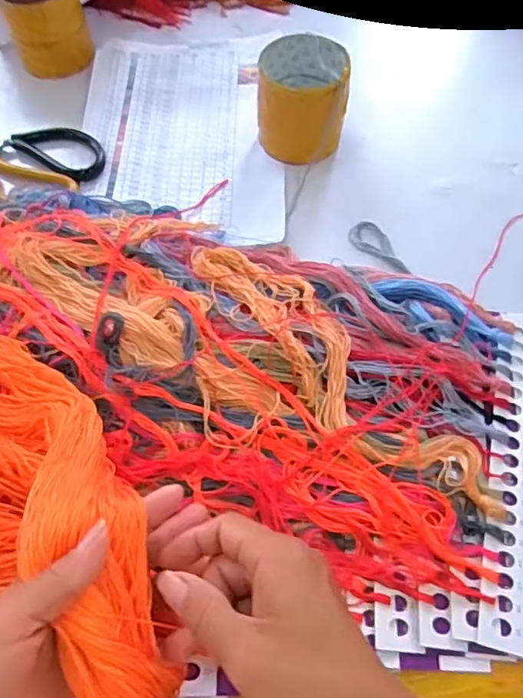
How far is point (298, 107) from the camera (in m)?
0.472
